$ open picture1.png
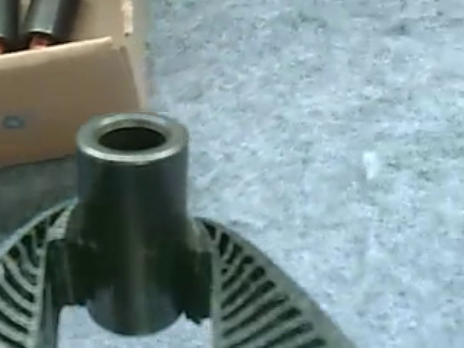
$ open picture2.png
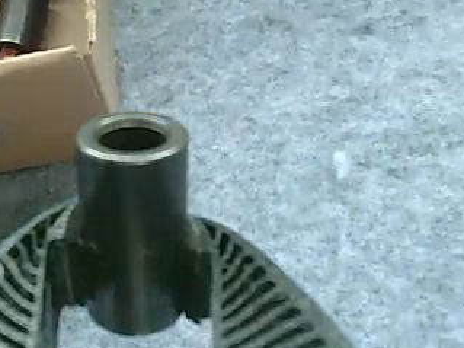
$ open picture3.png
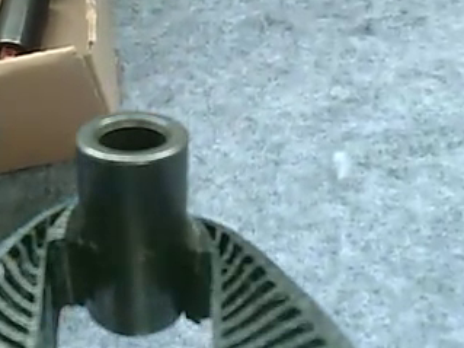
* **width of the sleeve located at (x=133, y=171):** 0.020 meters
